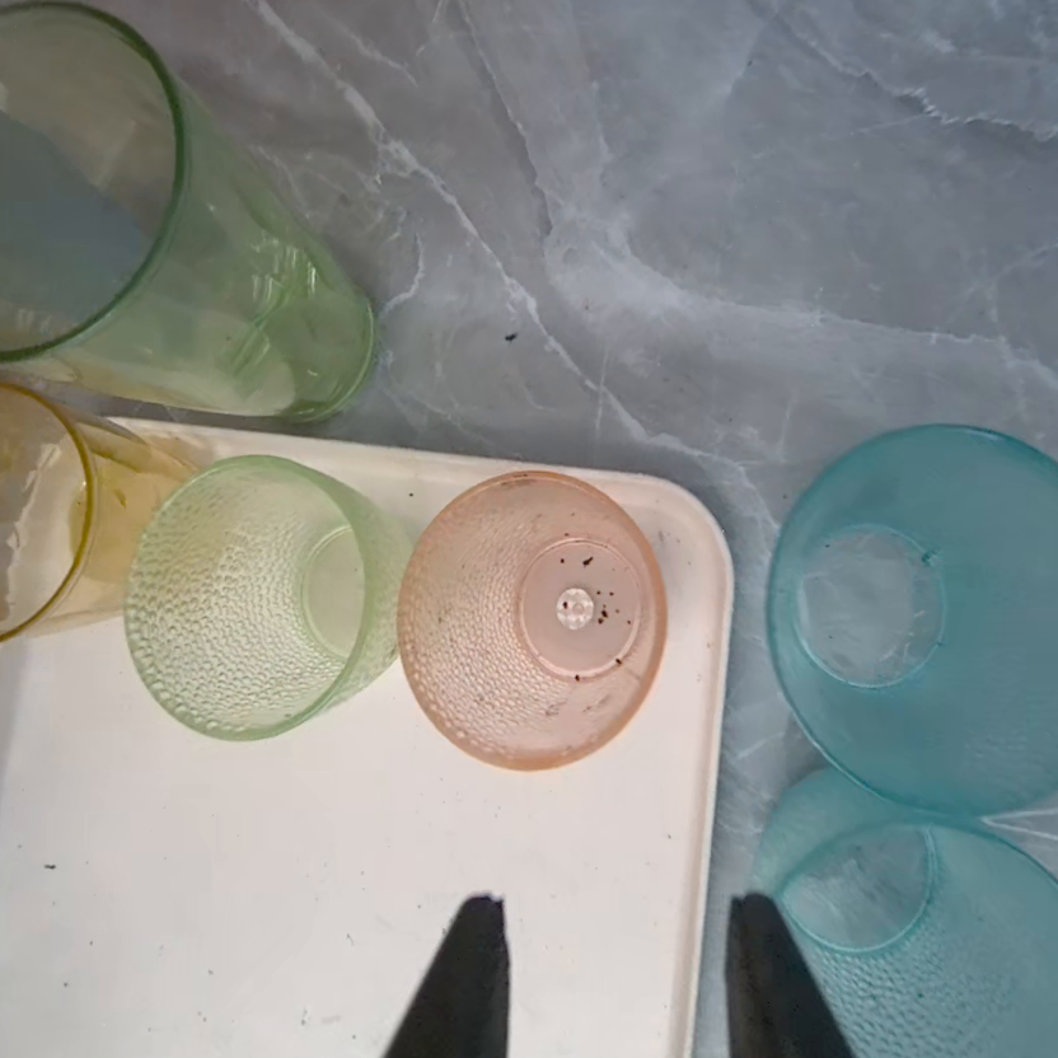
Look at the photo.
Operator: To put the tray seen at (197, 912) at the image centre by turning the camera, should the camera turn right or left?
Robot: left
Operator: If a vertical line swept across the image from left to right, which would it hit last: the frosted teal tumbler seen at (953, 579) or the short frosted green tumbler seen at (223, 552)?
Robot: the frosted teal tumbler
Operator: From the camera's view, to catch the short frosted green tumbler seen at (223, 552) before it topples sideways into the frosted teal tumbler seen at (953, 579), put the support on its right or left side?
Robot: right
